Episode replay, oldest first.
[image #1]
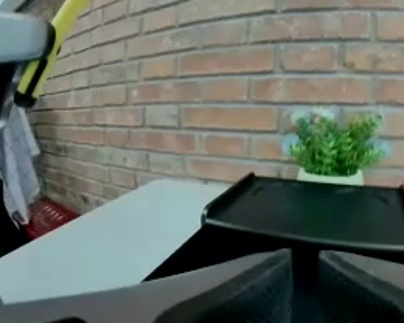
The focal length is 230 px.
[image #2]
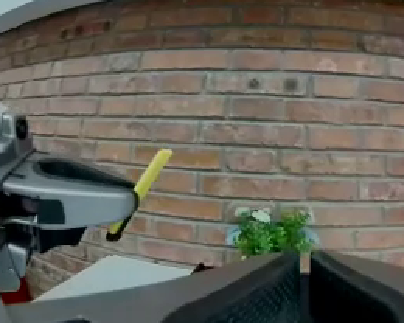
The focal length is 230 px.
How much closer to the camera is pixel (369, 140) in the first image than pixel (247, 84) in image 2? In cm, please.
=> 19.1 centimetres
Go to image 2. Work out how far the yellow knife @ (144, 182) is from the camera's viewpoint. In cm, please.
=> 22.0 centimetres
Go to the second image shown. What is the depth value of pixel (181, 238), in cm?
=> 62.0 centimetres
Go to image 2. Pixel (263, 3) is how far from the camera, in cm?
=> 50.3 centimetres
